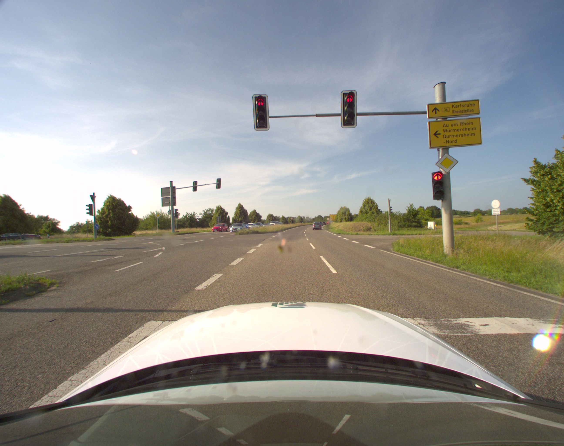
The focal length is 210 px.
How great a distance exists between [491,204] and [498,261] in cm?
1269

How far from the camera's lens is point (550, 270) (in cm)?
507

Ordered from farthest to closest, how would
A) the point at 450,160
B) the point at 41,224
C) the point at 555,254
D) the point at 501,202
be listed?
the point at 41,224
the point at 501,202
the point at 450,160
the point at 555,254

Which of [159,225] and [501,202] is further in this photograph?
[159,225]

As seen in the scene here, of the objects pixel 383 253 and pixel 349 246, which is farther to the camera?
pixel 349 246

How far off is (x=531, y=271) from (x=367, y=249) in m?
6.54

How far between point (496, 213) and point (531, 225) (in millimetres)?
3125

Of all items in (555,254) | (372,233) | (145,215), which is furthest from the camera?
(145,215)

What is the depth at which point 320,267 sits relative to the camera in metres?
7.17

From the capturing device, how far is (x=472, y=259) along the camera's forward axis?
739cm

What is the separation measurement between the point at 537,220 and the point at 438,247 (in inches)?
321

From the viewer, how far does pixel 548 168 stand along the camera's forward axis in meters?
11.8

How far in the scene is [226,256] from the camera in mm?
9626

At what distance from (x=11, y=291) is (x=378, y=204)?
47.4 m

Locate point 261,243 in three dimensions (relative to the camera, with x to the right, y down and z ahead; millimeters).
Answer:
(-1848, 1593, 15748)

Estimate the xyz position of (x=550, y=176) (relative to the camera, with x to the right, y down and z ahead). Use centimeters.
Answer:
(1408, -237, 1125)

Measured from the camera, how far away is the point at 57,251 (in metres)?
12.5

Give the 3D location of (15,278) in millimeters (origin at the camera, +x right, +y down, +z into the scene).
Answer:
(-6494, 1341, 5077)

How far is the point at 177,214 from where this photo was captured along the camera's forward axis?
102 ft

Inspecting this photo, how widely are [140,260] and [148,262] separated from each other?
685 mm

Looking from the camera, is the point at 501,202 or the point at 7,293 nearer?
the point at 7,293

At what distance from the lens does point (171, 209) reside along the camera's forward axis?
29012 mm

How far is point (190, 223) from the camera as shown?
243ft
